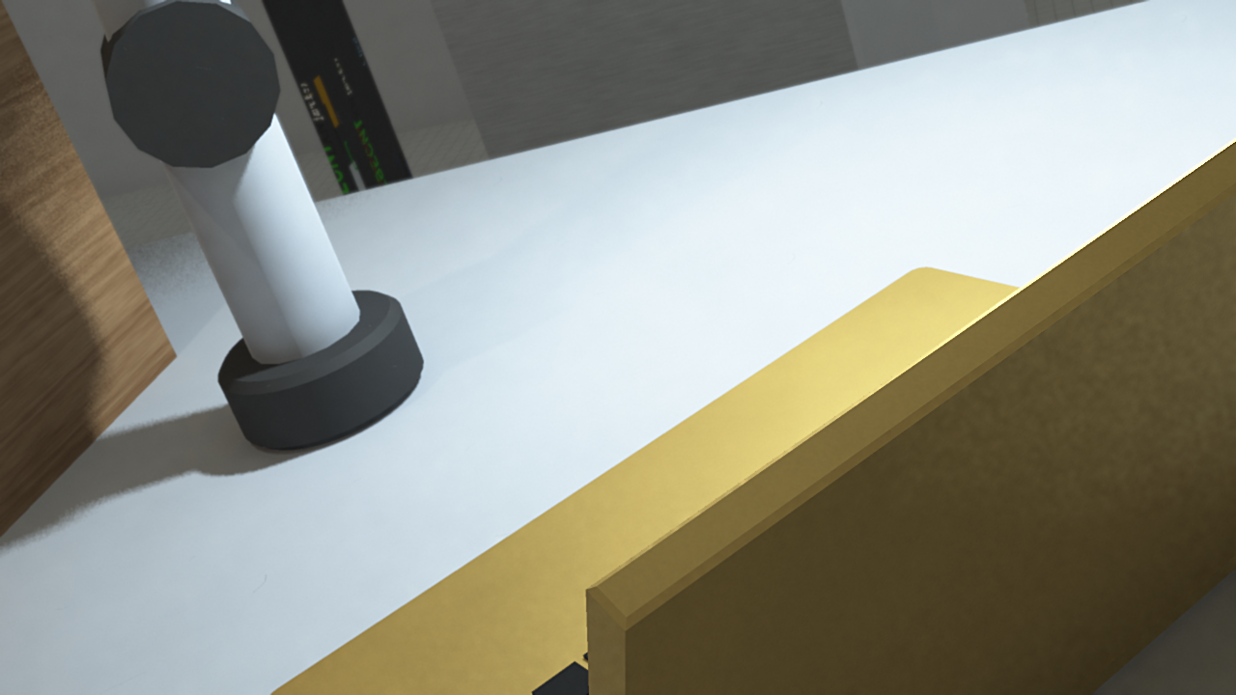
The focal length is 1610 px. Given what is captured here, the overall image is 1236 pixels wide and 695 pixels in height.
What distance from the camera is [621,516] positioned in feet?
1.760

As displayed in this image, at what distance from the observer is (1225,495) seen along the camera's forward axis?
0.381 m

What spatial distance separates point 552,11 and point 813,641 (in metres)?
1.799

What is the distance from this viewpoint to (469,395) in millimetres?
683

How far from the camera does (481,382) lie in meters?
0.690

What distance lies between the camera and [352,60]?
8.915 feet

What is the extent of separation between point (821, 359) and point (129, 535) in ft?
0.972

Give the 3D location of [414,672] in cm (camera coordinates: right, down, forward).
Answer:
(-6.2, 10.0, 49.5)

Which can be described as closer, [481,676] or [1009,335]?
[1009,335]

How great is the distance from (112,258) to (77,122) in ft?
11.554

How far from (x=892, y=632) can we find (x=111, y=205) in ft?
13.372

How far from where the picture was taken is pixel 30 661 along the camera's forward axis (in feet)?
1.968

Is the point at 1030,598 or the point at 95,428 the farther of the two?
the point at 95,428

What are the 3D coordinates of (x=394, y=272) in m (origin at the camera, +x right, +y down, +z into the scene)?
(-0.117, -0.039, 0.841)

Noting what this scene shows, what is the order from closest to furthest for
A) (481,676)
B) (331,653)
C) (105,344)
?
(481,676) < (331,653) < (105,344)

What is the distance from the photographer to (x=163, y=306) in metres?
0.909

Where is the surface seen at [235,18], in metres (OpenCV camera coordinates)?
(-0.147, -0.126, 0.618)

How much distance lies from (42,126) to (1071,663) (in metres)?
0.568

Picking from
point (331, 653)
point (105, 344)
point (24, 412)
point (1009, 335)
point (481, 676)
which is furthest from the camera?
point (105, 344)

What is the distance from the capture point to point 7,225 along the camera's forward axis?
73.4 centimetres

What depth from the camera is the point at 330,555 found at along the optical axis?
1.967 feet

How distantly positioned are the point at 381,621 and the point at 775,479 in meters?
0.331
